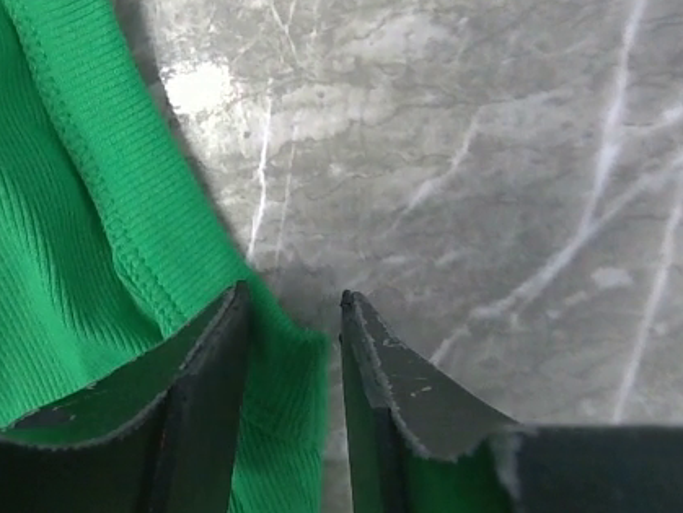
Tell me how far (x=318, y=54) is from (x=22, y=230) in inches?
2.95

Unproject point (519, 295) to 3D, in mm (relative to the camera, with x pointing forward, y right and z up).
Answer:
(156, 43, -9)

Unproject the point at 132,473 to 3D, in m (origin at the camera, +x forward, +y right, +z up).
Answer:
(0.063, -0.021, -0.021)

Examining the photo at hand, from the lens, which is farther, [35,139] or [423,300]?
[423,300]

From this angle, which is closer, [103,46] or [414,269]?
[103,46]

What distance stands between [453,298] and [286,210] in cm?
4.6

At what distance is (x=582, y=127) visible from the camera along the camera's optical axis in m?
0.146

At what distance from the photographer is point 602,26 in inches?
5.55

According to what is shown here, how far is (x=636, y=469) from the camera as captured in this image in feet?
0.109

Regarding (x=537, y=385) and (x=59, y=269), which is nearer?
(x=59, y=269)

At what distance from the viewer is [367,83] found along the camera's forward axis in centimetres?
14.3

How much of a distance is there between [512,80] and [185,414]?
10.4cm

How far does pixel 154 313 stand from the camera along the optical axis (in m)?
0.147

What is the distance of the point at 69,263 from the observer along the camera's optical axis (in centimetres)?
13.8

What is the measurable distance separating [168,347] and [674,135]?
0.121 metres

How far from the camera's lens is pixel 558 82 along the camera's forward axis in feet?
0.472

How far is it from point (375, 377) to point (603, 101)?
91 millimetres

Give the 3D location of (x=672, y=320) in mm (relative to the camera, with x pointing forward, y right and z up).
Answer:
(158, 80, -15)

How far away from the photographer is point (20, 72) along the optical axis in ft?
0.435

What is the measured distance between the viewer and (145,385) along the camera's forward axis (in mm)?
89

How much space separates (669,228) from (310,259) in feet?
0.279
